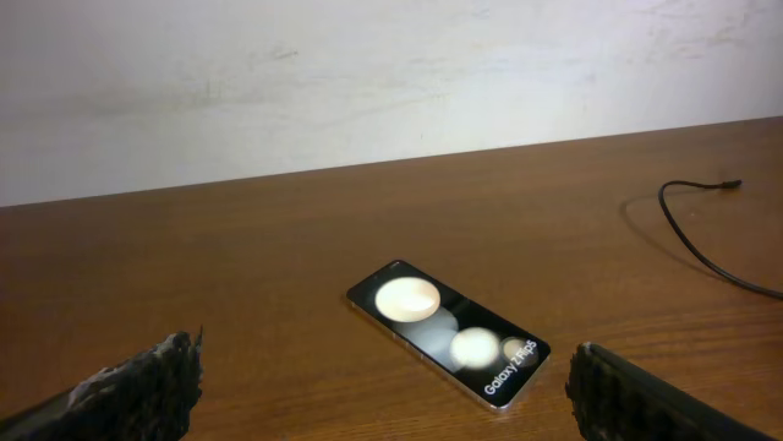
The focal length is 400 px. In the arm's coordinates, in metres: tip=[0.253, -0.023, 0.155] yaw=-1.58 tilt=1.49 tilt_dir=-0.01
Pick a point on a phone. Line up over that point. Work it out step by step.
Phone: pixel (487, 354)
Spot straight below the gripper: below the picture
Offset right in the picture ≈ 0.058 m
Offset up in the picture ≈ 0.139 m
Picture right, in the arm's axes = (cos(yaw), sin(yaw)) = (cos(-1.58), sin(-1.58)) = (-0.009, -1.000)
Picture up, in the arm's axes = (-sin(yaw), cos(yaw)) = (1.000, -0.009)
Move = offset right × picture right + offset up × picture up = 0.058 × (-0.009, -1.000) + 0.139 × (1.000, -0.009) = (0.138, -0.059) m
Goal = tip + move = (0.253, -0.023) + (0.138, -0.059) = (0.391, -0.082) m
Distance to move = √(0.138² + (-0.059)²) = 0.150 m
Already lined up (within 0.02 m)? 0.150 ≥ 0.02, so no
